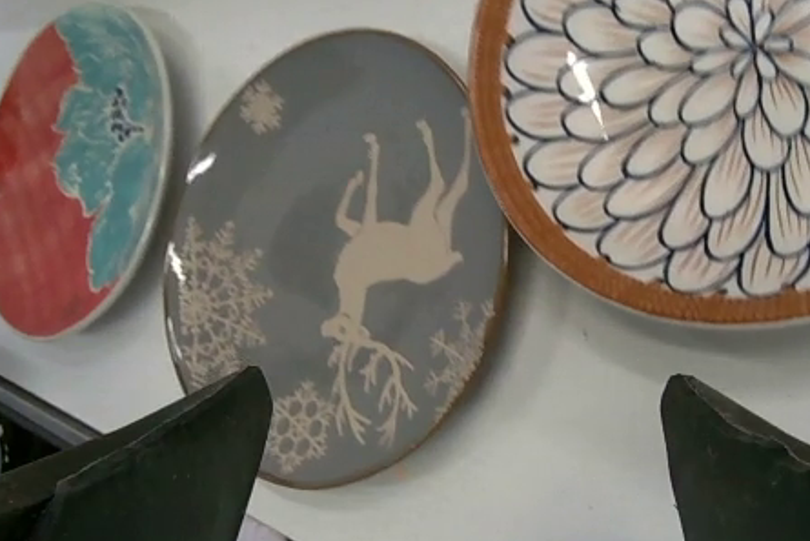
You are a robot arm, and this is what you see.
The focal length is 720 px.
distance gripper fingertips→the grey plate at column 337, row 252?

21.3cm

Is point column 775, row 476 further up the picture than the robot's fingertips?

no

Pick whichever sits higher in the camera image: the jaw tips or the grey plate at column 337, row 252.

the grey plate at column 337, row 252

